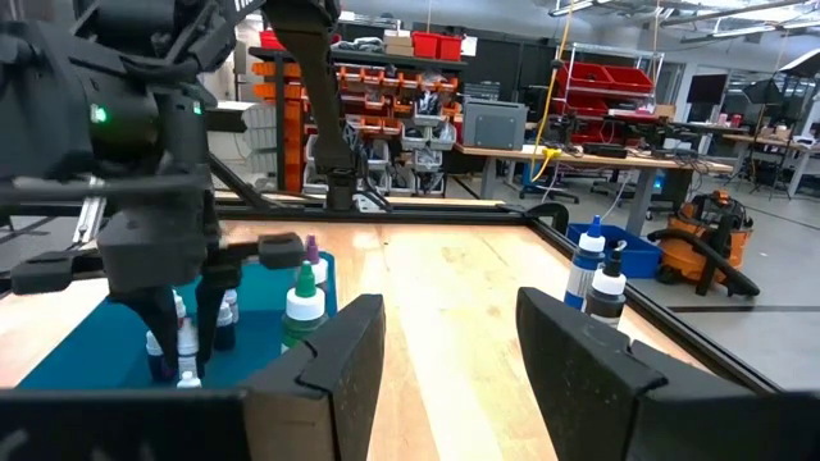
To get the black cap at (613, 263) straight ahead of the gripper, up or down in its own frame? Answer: down
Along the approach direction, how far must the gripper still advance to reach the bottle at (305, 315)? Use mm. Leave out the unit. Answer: 158
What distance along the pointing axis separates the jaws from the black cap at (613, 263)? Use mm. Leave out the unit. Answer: 254
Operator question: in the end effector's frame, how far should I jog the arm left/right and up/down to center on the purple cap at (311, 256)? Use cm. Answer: left 8.8, down 7.6
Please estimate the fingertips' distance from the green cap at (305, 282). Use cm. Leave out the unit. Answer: 20.5
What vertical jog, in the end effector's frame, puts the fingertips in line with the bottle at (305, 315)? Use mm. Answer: down 102
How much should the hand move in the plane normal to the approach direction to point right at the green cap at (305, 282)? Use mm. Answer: left 85, down 81
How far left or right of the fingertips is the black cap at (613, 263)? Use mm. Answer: right 177
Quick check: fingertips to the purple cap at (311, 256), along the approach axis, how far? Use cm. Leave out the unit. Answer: 20.2
